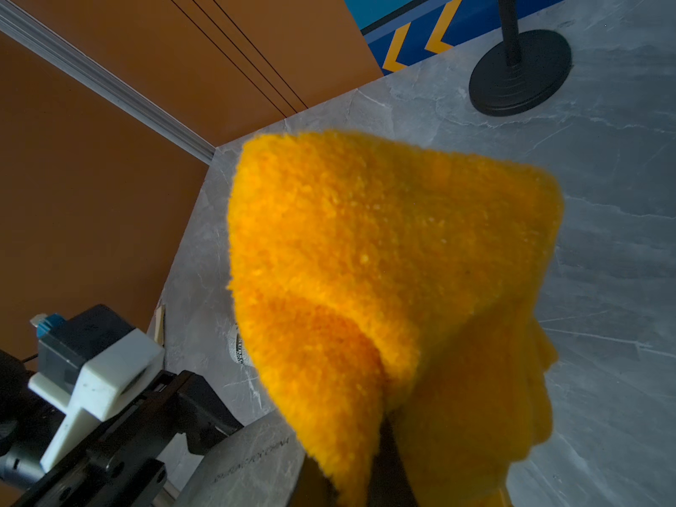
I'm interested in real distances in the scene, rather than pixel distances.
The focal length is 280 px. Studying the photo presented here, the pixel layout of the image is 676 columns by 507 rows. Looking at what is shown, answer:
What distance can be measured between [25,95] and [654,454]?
1.070 meters

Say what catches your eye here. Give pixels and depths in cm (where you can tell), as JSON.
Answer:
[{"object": "cloth", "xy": [375, 263], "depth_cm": 6.5}, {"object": "case", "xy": [247, 465]}]

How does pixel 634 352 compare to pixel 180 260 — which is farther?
pixel 180 260

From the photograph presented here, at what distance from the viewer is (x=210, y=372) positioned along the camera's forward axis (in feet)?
1.747

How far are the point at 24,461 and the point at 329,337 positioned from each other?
261 mm

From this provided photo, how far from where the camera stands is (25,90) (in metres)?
0.623

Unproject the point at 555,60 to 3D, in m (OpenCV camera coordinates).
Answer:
(0.261, -0.215, 0.319)

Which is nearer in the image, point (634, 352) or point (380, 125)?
point (634, 352)

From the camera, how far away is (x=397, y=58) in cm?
50.3

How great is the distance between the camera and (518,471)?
236 millimetres

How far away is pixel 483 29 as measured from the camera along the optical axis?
0.420 meters

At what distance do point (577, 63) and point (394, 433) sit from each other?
1.450ft

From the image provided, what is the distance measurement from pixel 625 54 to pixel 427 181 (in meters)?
0.412

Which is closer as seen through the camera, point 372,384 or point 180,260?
point 372,384

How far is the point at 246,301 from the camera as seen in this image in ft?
0.233

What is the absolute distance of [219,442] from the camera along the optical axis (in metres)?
0.225

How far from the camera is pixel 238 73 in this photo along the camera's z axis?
62.1 centimetres

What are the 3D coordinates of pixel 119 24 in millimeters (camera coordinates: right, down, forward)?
(-429, -421, 577)
